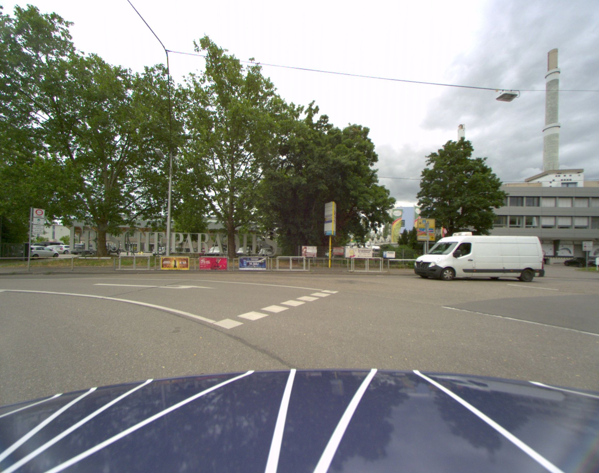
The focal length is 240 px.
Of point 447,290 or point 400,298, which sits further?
point 447,290

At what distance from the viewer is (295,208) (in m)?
19.4

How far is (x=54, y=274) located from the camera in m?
14.4

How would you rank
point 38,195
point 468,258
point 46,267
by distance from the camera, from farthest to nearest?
point 46,267 > point 38,195 > point 468,258

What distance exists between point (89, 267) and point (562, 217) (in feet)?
206

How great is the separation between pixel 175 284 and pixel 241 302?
15.6 feet

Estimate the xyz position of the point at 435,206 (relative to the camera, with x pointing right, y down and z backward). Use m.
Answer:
(12.09, -2.56, -21.75)

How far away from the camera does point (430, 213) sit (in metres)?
22.1

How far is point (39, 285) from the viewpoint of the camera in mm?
9631

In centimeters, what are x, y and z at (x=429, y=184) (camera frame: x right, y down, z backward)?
(1163, -455, -2203)

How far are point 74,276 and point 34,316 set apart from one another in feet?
39.9

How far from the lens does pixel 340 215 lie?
20.7 metres

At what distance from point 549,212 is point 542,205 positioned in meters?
1.44

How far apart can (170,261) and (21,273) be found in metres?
9.26

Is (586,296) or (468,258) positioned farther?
(468,258)

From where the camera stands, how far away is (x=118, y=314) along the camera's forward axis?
5.56m

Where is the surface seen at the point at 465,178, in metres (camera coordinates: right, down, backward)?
(13.82, -4.79, -20.57)

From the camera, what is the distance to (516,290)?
9.94 metres

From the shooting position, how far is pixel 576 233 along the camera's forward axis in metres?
39.5

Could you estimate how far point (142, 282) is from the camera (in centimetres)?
1053

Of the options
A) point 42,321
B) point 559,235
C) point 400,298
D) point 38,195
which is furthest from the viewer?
point 559,235

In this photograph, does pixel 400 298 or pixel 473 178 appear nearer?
pixel 400 298

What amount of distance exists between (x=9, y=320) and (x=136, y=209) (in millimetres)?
19608
